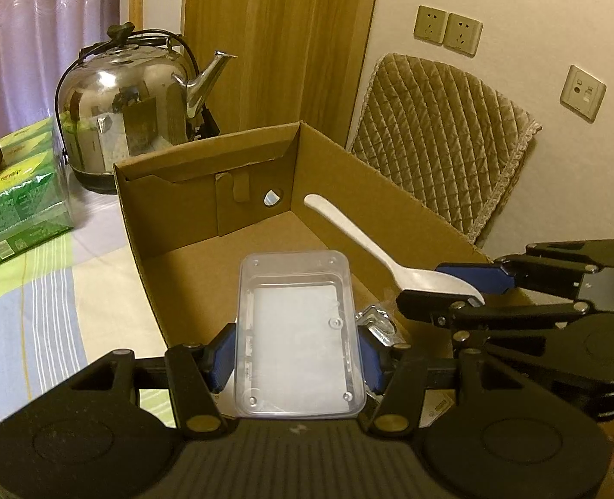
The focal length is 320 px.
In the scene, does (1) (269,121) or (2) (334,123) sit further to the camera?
(2) (334,123)

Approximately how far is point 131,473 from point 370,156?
82.8cm

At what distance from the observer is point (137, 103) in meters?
0.374

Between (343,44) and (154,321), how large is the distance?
2.497 feet

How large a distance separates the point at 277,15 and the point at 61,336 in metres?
0.673

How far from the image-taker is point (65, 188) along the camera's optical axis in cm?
34.1

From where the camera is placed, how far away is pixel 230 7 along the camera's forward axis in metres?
0.471

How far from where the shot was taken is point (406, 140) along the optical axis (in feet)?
2.305

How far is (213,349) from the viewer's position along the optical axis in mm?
109

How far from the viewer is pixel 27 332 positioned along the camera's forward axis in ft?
0.774

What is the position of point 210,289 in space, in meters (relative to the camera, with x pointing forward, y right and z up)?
(0.322, -0.100, -0.042)

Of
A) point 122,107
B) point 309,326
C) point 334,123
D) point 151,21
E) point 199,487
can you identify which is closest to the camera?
point 199,487

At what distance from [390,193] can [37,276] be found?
40.9 cm

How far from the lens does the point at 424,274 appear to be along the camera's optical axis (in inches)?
7.78

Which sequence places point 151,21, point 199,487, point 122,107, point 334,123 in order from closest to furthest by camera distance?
point 199,487
point 122,107
point 151,21
point 334,123

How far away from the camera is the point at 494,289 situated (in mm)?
171

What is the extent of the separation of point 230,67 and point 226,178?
37.9 cm

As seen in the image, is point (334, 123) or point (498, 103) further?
point (334, 123)

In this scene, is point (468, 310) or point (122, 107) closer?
point (468, 310)

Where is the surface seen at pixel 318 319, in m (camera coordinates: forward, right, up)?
(0.137, 0.005, -0.030)

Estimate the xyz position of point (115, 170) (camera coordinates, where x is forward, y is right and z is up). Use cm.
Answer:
(24.5, -17.1, 7.2)

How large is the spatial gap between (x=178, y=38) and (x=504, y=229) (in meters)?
0.753

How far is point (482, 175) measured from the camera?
0.575 meters
